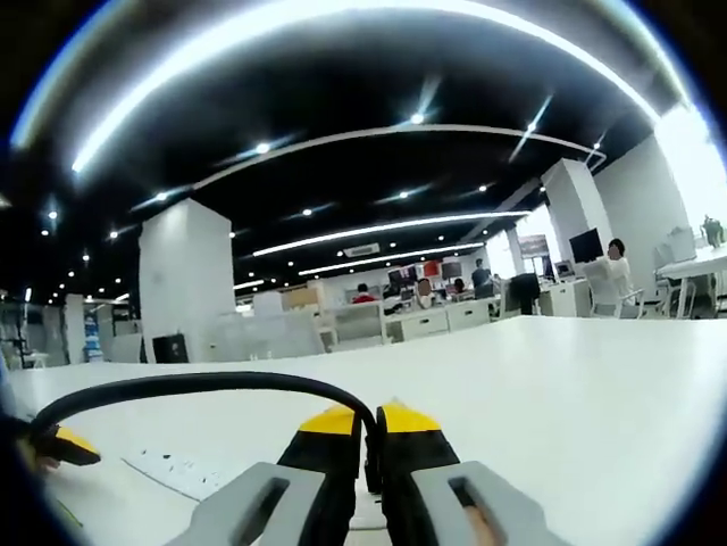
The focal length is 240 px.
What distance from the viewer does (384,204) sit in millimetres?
4413

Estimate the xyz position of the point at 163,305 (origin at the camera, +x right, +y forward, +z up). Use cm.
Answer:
(-237.8, 205.2, -19.6)

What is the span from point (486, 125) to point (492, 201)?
2.61 metres

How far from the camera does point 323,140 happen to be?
218.2 cm

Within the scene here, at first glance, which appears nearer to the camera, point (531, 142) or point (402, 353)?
point (402, 353)

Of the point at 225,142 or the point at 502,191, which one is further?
the point at 502,191

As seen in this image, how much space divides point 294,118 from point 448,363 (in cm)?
275.2

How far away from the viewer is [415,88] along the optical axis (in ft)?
5.97

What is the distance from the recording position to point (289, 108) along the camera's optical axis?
74.61 inches

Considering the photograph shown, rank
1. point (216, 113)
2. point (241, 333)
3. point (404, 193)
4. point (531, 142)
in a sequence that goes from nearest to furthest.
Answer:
1. point (241, 333)
2. point (216, 113)
3. point (531, 142)
4. point (404, 193)

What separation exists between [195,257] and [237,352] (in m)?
2.20

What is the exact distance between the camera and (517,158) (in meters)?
3.06

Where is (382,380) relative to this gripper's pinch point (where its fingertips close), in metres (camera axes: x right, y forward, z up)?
(0.013, 0.239, -0.092)

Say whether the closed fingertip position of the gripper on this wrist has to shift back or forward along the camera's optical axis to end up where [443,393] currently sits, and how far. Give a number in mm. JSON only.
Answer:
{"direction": "forward", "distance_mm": 137}

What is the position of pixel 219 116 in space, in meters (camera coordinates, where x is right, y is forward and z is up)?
(-1.528, 1.660, 1.785)

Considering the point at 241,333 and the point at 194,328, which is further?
the point at 194,328

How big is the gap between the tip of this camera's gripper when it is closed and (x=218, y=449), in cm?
19.1

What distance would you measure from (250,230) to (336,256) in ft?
6.13

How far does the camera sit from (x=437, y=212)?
484.1 cm

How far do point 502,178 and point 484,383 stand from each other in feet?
15.63

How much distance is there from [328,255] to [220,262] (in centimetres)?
239.1

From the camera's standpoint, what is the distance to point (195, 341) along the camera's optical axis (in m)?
2.07

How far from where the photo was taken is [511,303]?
1840 mm

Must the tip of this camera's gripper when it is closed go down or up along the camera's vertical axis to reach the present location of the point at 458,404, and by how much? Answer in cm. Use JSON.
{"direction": "down", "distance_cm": 6.8}

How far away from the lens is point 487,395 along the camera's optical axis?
0.730 feet

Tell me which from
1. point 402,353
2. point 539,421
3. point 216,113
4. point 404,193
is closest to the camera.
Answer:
point 539,421

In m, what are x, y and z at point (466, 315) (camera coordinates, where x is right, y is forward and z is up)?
(0.877, 1.994, -0.239)
